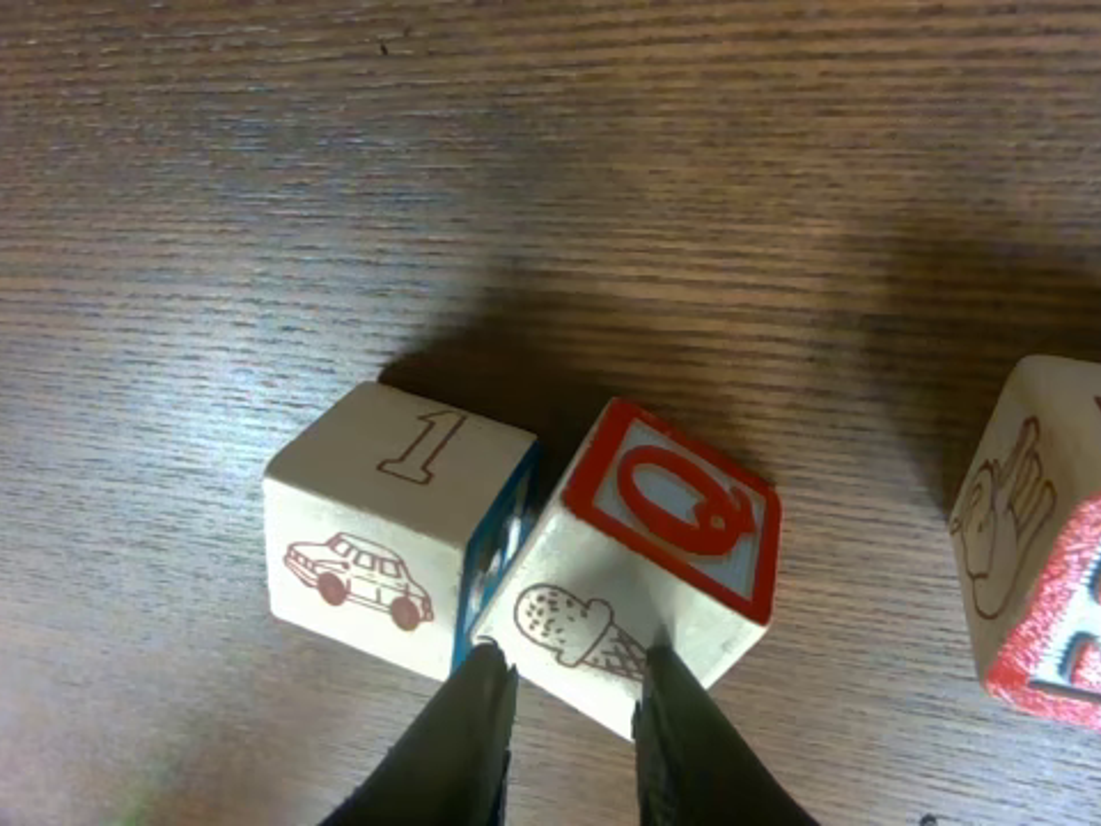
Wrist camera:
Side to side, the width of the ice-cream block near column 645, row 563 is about 0.030 m.
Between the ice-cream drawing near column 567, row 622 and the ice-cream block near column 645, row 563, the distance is 0.015 m.
